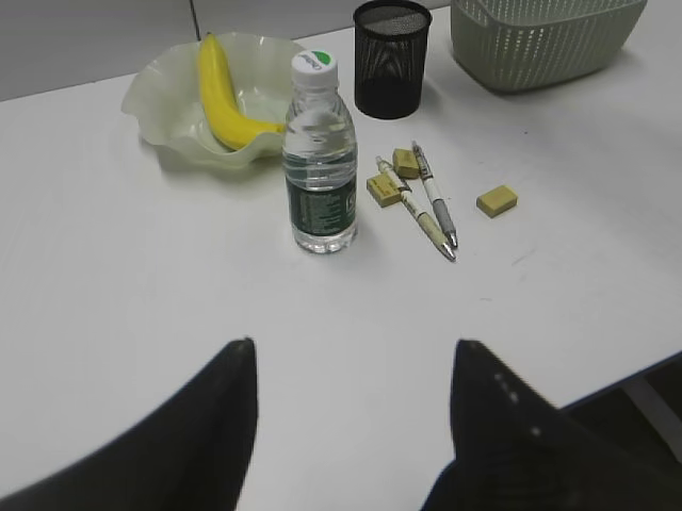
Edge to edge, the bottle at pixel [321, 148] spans 55 mm.
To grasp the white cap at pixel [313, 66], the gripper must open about 29 mm.
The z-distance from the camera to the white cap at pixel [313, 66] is 343 mm.
